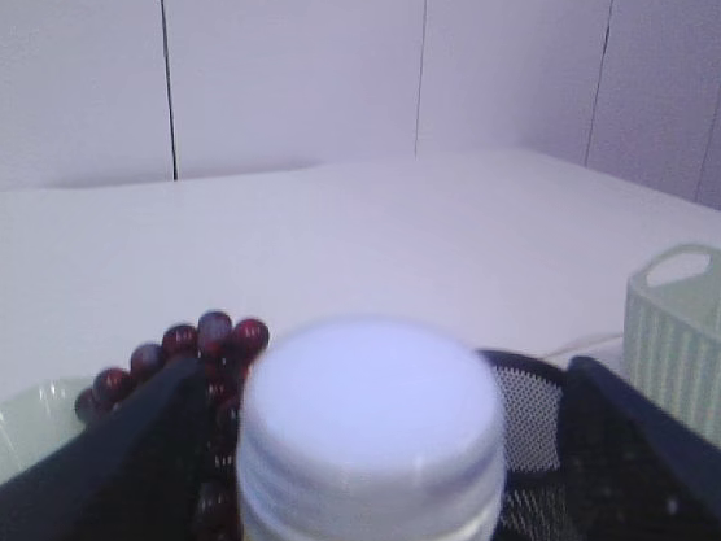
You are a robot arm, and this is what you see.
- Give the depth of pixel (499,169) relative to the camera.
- 98.2 cm.
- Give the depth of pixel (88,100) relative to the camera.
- 78.2 cm.
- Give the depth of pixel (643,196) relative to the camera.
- 87.3 cm.
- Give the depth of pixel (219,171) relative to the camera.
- 88.5 cm.
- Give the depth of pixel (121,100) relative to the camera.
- 79.5 cm.
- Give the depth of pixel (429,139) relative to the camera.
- 100.1 cm.
